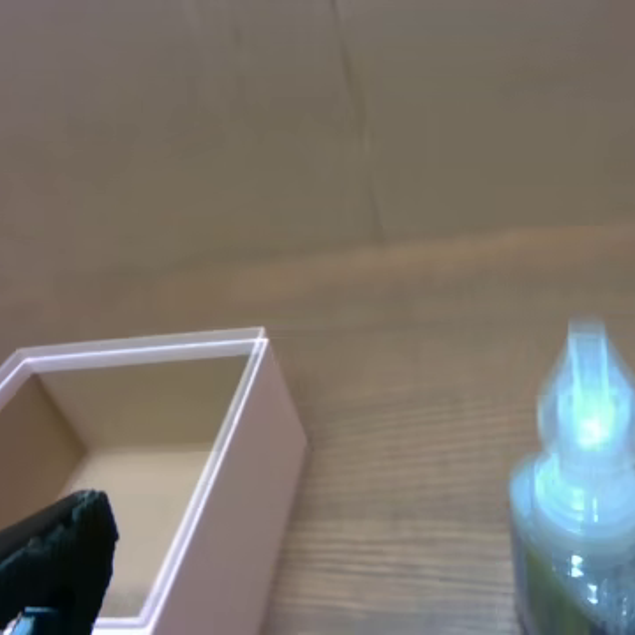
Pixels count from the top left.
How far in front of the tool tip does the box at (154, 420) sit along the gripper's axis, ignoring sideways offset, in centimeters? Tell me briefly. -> 28.5 cm from the fingertips.
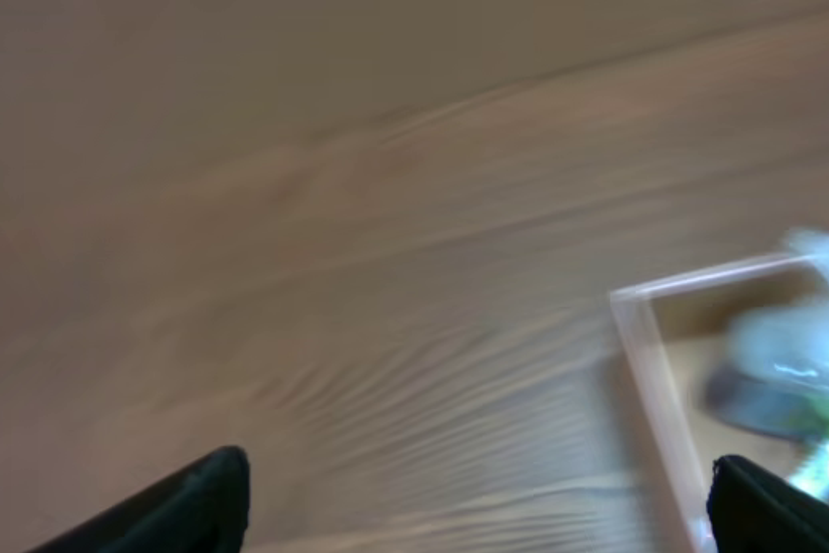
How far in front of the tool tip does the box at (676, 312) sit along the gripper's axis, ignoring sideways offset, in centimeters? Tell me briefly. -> 20.6 cm from the fingertips.
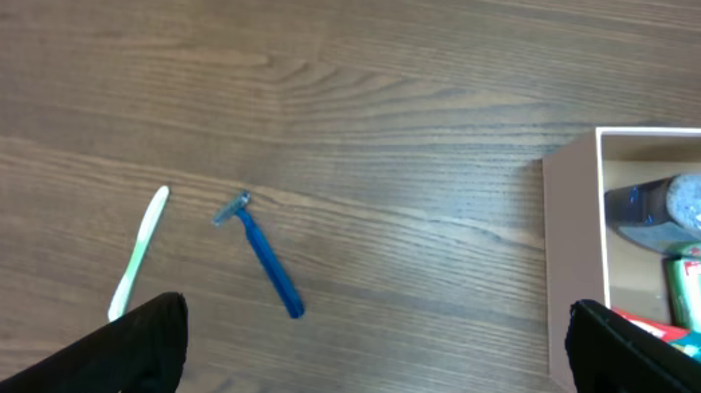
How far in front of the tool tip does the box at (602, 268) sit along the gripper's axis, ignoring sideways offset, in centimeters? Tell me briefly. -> 14.2 cm from the fingertips.
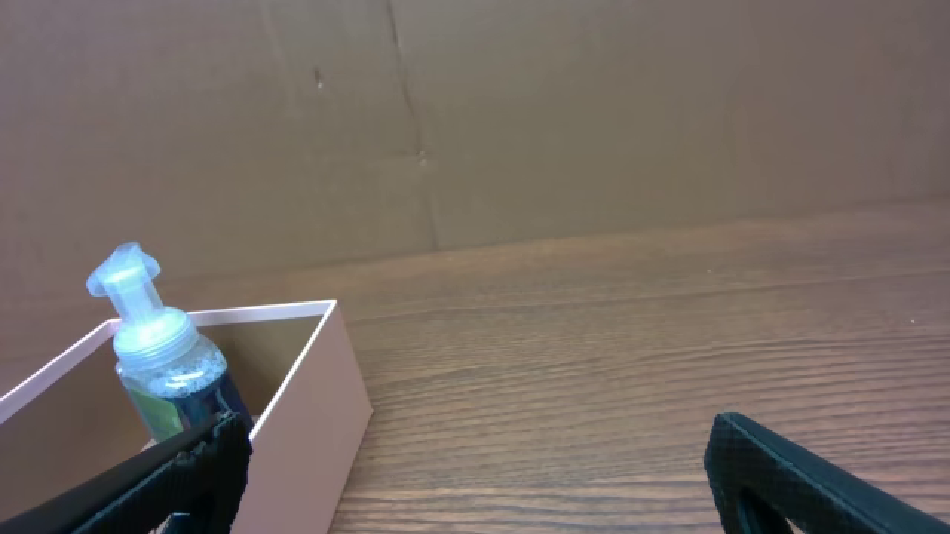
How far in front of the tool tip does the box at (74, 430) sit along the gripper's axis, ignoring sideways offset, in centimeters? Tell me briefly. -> 17.5 cm from the fingertips.
